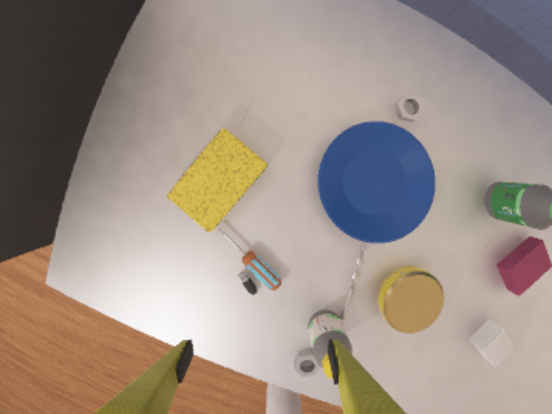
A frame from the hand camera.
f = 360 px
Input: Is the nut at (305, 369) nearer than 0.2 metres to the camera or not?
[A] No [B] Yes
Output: A
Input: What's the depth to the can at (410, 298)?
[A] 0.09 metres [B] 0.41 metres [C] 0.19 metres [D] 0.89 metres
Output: B
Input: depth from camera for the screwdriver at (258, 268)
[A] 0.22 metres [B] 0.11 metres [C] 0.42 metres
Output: C
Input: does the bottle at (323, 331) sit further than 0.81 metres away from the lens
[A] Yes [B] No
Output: B
